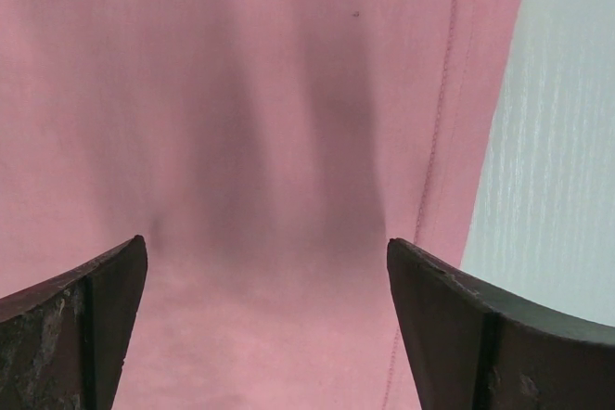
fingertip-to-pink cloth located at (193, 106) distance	6 centimeters.
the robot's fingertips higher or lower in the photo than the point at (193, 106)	Lower.
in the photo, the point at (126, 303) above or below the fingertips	Below.
